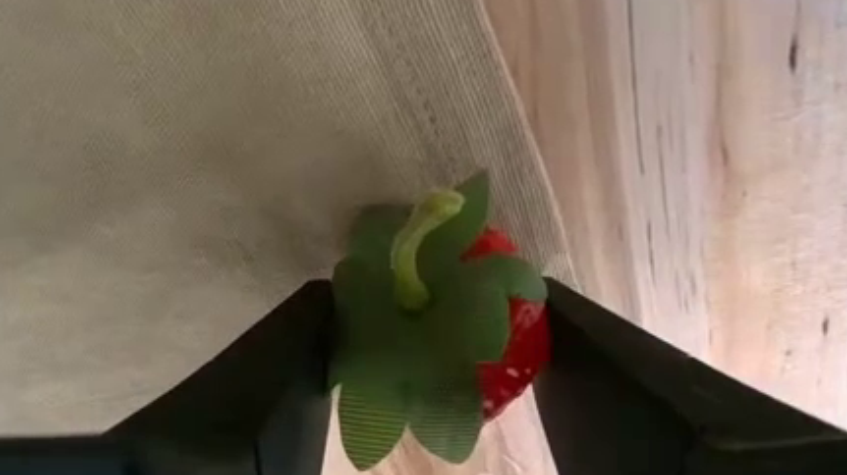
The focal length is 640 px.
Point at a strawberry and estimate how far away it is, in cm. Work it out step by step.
Location: (437, 340)
Edges: (425, 195), (447, 459)
Apparent size = √((447 - 425)² + (459 - 195)²) = 265 px
Real size ≈ 3.8 cm
Distance = focal length · real size / apparent size = 640 · 3.8 / 265 = 9.2 cm
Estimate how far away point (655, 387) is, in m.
0.068
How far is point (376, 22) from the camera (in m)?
0.090
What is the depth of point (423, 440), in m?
0.091
